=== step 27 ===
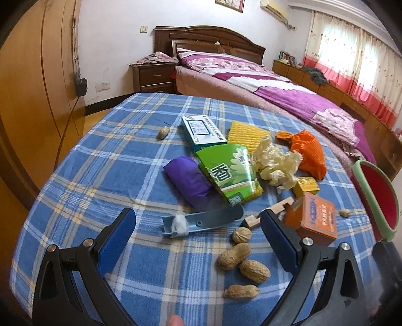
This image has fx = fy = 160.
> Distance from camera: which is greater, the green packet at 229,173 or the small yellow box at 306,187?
It's the small yellow box.
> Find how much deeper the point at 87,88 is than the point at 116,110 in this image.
Roughly 96.6 cm.
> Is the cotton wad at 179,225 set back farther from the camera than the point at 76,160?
No.
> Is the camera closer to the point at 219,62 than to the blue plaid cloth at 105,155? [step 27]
No.
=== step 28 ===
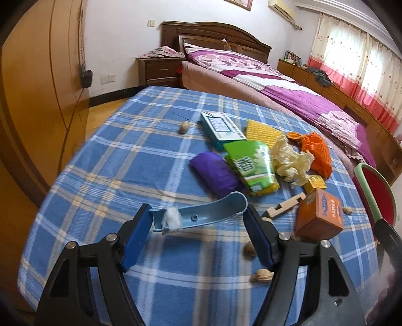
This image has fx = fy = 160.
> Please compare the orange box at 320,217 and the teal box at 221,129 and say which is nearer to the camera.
The orange box, I think.
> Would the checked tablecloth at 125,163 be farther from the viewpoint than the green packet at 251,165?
Yes.
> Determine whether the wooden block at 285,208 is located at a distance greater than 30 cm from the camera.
No.
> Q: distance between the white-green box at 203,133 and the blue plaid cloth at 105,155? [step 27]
I get 15.2 cm.
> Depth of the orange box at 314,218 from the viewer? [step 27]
Roughly 10.6 cm.
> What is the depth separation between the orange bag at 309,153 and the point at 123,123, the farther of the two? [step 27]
Just about 6.7 cm.
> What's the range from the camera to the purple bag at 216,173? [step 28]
Approximately 16.9 cm.
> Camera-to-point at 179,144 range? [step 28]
Its depth is about 22.8 cm.
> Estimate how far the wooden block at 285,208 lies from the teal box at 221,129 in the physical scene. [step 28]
Just about 14.9 cm.
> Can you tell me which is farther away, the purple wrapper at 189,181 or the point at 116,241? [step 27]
It's the purple wrapper at 189,181.
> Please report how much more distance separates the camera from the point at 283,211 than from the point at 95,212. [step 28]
2.5 cm more distance.
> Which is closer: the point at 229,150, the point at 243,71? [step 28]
The point at 229,150.
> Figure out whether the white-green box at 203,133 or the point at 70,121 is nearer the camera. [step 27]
The white-green box at 203,133 is the nearer one.
